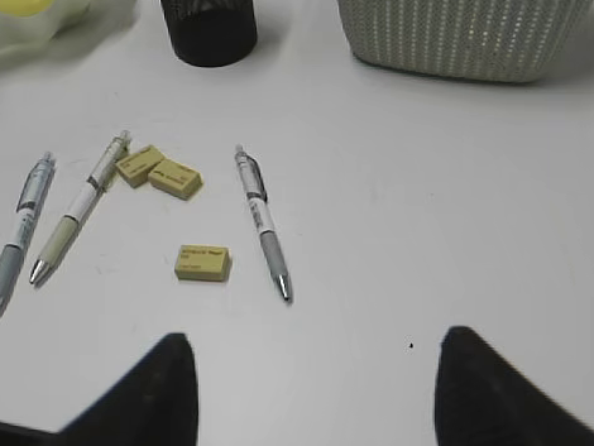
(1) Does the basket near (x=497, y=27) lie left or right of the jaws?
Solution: right
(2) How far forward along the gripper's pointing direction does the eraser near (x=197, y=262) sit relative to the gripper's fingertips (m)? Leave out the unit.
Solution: 0.250
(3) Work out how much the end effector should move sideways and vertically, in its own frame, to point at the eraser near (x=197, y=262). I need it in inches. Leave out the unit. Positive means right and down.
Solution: -2.8, 3.6
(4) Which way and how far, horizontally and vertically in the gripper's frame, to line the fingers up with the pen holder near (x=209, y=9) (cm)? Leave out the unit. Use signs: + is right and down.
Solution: -7.6, -4.4
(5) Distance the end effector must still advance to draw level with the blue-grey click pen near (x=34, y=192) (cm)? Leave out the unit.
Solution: 31.3
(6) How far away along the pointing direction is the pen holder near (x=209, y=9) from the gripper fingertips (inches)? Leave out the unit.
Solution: 16.4
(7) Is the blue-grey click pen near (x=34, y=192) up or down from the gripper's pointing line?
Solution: down
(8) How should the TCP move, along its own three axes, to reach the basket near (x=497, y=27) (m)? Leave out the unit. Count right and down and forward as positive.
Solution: 0.134, -0.034, 0.369
